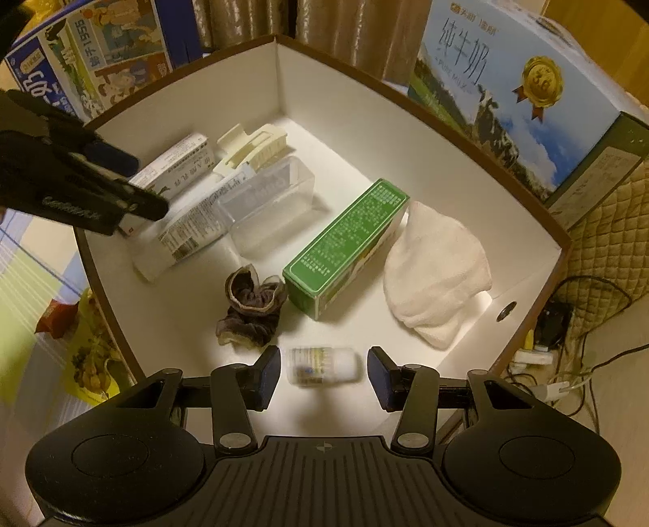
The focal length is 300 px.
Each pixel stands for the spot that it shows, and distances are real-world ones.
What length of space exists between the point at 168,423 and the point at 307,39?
60.24 inches

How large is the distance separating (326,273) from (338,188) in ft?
0.43

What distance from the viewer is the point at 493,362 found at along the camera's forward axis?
13.6 centimetres

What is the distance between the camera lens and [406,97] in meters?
0.20

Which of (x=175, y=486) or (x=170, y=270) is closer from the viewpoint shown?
(x=175, y=486)

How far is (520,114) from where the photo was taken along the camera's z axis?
0.20 meters

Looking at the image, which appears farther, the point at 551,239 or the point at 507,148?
the point at 507,148

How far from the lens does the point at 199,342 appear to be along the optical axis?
23.3cm

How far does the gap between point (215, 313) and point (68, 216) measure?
0.16m

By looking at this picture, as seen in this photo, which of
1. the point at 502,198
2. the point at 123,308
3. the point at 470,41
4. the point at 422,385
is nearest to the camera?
the point at 422,385

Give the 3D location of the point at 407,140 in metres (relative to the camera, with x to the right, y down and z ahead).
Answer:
(0.068, -0.114, 0.224)

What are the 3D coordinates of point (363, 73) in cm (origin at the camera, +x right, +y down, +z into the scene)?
(3.3, -17.3, 21.0)

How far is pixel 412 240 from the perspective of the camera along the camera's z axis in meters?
0.22

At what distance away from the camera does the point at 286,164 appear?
24.1 cm

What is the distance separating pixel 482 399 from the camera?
68mm

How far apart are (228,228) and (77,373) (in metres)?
0.20

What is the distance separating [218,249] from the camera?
268mm
